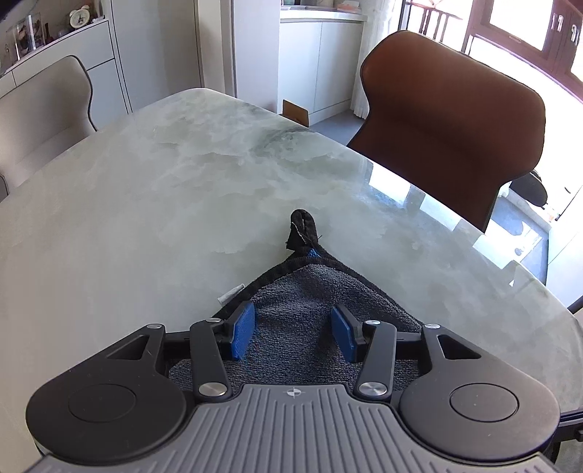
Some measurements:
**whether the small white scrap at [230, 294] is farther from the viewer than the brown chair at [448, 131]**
nope

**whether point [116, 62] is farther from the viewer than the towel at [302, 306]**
yep

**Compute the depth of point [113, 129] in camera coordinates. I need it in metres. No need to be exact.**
0.33 m

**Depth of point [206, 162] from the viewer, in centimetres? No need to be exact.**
27 cm

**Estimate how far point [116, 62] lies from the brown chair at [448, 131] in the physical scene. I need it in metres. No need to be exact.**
1.17 m

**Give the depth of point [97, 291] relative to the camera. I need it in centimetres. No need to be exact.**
17 cm

